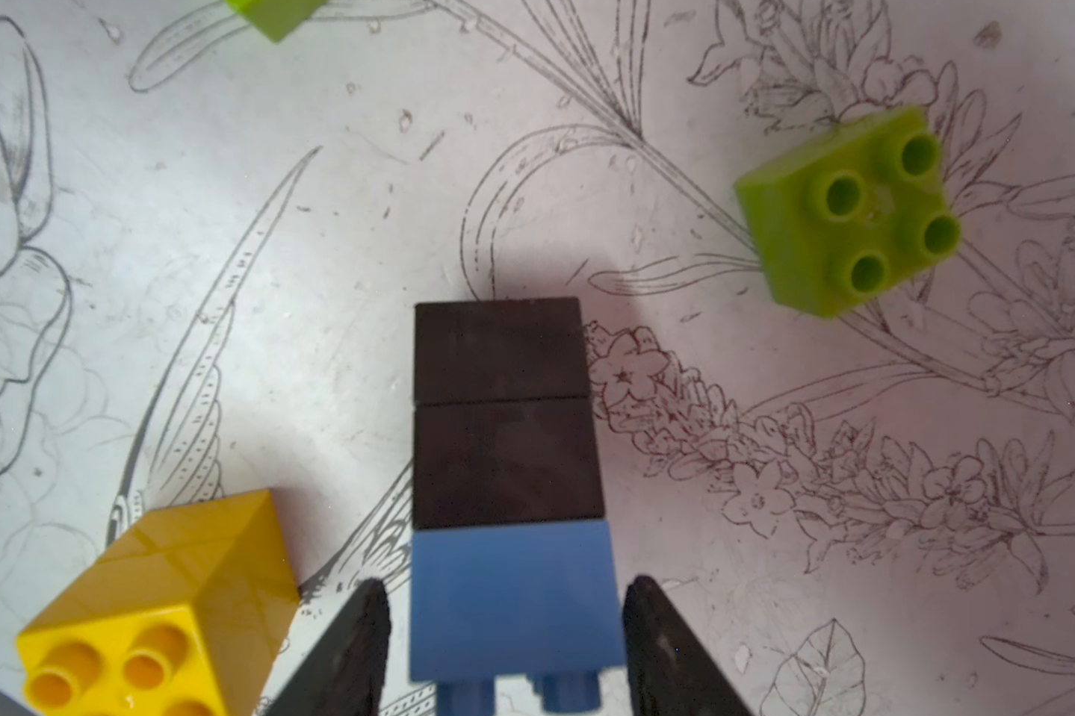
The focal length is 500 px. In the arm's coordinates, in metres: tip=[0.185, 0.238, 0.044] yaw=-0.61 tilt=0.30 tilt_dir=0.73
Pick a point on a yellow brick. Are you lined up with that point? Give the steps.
Yellow brick: pixel (152, 643)
Spot straight below the gripper: (510, 609)
Gap right in the image ≈ -0.063 m
Gap up in the image ≈ -0.002 m
Image right, in the arm's axes = (cos(yaw), sin(yaw)) = (cos(-0.61), sin(-0.61)) = (0.820, -0.573)
Image up, in the arm's axes = (-sin(yaw), cos(yaw)) = (0.573, 0.820)
Move = gap right × image right + gap up × image up = -0.063 × (0.820, -0.573) + (-0.002) × (0.573, 0.820) = (-0.053, 0.034) m
Target = tip + move = (0.185, 0.238) + (-0.053, 0.034) = (0.132, 0.272) m
Length of the move = √((-0.053)² + 0.034²) = 0.063 m
Lined up (within 0.02 m)? 0.063 ≥ 0.02, so no
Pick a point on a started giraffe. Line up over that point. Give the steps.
Started giraffe: pixel (503, 417)
Spot straight below the gripper: (510, 609)
Gap right in the image ≈ -0.002 m
Gap up in the image ≈ 0.035 m
Image right, in the arm's axes = (cos(yaw), sin(yaw)) = (cos(-0.61), sin(-0.61)) = (0.820, -0.573)
Image up, in the arm's axes = (-sin(yaw), cos(yaw)) = (0.573, 0.820)
Move = gap right × image right + gap up × image up = -0.002 × (0.820, -0.573) + 0.035 × (0.573, 0.820) = (0.018, 0.030) m
Target = tip + move = (0.185, 0.238) + (0.018, 0.030) = (0.203, 0.268) m
Length of the move = √(0.018² + 0.030²) = 0.035 m
Already lined up (within 0.02 m)? 0.035 ≥ 0.02, so no
